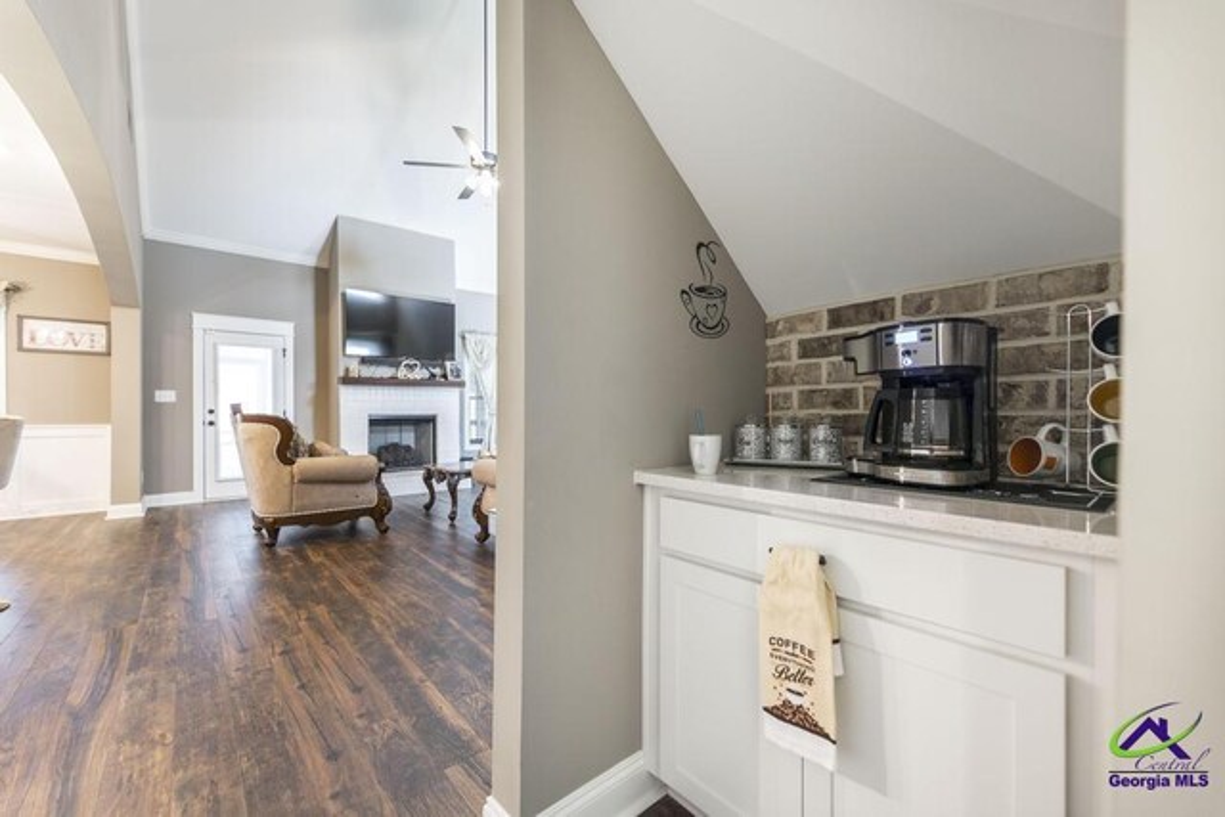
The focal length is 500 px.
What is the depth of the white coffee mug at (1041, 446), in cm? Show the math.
Edge pixels: (1006, 458), (1077, 458)
Real span ≈ 16.2 cm
Apparent span = 1077 − 1006 = 71 px
Depth = focal length × real span / apparent span = 500 × 16.2 / 71 = 114.1 cm
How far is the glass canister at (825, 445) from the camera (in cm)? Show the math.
Edge pixels: (825, 420), (825, 464)
Real span ≈ 13.3 cm
Apparent span = 464 − 420 = 44 px
Depth = focal length × real span / apparent span = 500 × 13.3 / 44 = 151.1 cm
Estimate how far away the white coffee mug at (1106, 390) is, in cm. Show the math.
Edge pixels: (1107, 364), (1107, 423)
Real span ≈ 11.5 cm
Apparent span = 423 − 364 = 59 px
Depth = focal length × real span / apparent span = 500 × 11.5 / 59 = 97.5 cm
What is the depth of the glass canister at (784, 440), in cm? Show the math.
Edge pixels: (786, 419), (786, 461)
Real span ≈ 13.1 cm
Apparent span = 461 − 419 = 42 px
Depth = focal length × real span / apparent span = 500 × 13.1 / 42 = 156.0 cm
